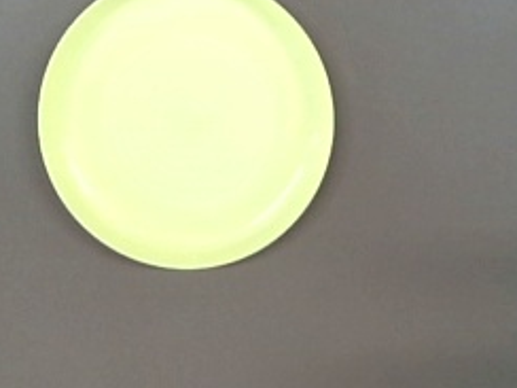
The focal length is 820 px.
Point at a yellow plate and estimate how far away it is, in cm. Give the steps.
Position in the image: (187, 117)
Endpoints: (39, 119), (333, 119)
Apparent size = 333 - 39 = 294 px
Physical size ≈ 18.7 cm
Distance from the camera = focal length × physical size / apparent size = 820 × 18.7 / 294 = 52.2 cm
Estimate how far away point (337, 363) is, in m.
0.569
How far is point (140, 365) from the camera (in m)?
0.569
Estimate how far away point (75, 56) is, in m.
0.511
